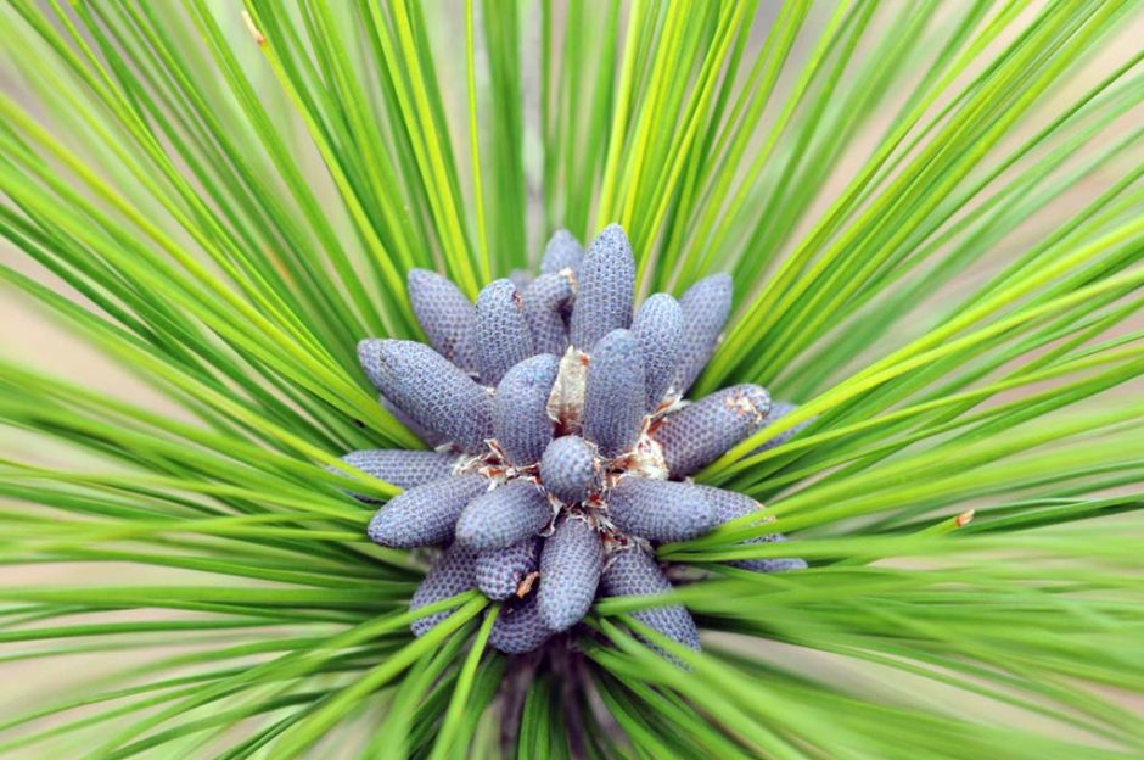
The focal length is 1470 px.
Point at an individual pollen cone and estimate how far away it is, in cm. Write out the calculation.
Position in the image: (430, 390)
Opposite edges: (362, 341), (492, 434)
Size in the image = √((492 − 362)² + (434 − 341)²) = 160 px
Real size ≈ 2.2 cm
Distance = focal length × real size / size in the image = 1470 × 2.2 / 160 = 20.2 cm
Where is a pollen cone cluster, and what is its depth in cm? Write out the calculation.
Position in the image: (559, 437)
Opposite edges: (424, 631), (632, 255)
Size in the image = √((632 − 424)² + (631 − 255)²) = 430 px
Real size ≈ 5.9 cm
Distance = focal length × real size / size in the image = 1470 × 5.9 / 430 = 20.2 cm
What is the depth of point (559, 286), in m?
0.216
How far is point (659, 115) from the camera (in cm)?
21.3
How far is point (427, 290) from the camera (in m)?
0.216
